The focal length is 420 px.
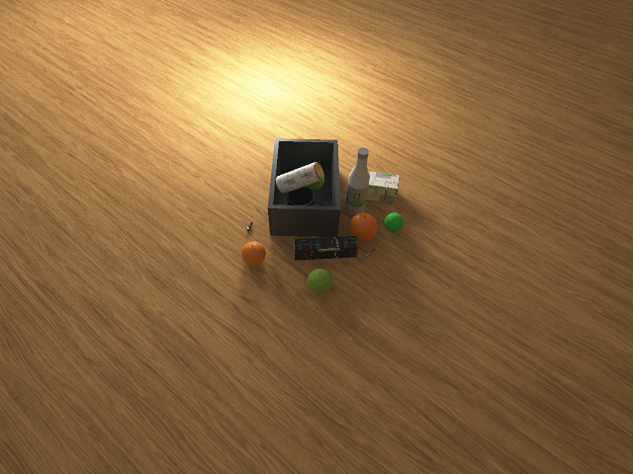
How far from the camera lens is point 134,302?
3.616 ft

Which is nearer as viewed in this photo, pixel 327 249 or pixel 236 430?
pixel 236 430

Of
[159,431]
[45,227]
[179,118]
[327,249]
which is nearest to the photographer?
[159,431]

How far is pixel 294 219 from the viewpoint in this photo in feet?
3.92

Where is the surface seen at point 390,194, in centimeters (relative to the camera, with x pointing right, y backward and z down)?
(22.9, -132.0, -13.4)

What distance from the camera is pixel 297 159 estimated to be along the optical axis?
1.40 metres

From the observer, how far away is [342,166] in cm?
145.0

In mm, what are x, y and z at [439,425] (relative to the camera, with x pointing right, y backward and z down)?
(272, -938, 416)

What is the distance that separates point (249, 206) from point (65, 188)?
59.2 centimetres

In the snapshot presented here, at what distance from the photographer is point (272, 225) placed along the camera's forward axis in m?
1.22

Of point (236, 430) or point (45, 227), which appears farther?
point (45, 227)

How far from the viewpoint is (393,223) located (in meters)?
1.24

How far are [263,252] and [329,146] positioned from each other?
0.43 meters

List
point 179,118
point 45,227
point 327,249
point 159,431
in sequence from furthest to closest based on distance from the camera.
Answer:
1. point 179,118
2. point 45,227
3. point 327,249
4. point 159,431

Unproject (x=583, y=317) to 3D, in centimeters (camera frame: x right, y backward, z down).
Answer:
(70.1, -111.6, 21.2)

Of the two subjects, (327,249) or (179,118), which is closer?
(327,249)

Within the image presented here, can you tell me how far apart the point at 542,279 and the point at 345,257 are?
0.55 m

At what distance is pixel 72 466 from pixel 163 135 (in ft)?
3.48

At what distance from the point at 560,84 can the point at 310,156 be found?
1209 millimetres

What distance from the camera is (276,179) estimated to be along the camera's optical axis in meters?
1.22

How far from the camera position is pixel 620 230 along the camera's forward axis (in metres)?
1.31

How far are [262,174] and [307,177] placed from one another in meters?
0.29

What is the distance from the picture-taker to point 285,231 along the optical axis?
123.8 centimetres
